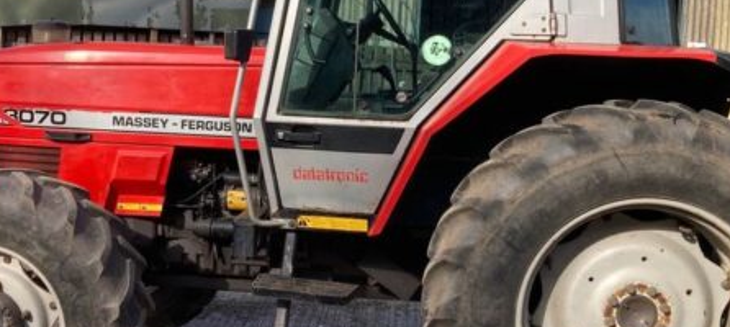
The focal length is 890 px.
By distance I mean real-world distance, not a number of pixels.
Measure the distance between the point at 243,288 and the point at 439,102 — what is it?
50.5 inches

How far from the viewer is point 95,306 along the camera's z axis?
3.32 m

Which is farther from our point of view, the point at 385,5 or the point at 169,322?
the point at 169,322

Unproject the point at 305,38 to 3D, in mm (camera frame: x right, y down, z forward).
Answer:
(-241, -504, 3568)

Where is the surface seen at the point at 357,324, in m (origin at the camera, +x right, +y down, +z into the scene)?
(-0.05, 0.98, 5.44)

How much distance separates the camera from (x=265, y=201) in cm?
389

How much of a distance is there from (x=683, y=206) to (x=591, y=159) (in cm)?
37

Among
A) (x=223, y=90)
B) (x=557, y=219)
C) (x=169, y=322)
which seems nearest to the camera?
(x=557, y=219)

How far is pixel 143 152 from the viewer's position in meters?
3.98

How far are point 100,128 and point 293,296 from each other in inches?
46.4

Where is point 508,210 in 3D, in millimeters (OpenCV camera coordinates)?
(490, 159, 3057)

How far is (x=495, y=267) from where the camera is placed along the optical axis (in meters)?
3.08

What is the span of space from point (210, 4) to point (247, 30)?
6.56 m

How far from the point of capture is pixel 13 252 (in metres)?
3.37

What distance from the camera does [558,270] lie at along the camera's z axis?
10.8 ft

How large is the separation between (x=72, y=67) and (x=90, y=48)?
0.12 metres

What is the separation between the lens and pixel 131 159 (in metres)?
3.98

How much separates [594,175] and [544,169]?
17 cm

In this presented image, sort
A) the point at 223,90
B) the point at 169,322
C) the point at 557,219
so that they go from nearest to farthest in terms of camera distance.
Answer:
the point at 557,219
the point at 223,90
the point at 169,322

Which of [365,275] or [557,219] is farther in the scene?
[365,275]

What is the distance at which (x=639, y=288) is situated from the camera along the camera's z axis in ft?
10.7

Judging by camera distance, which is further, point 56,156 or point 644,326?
point 56,156

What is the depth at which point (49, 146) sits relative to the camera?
160 inches
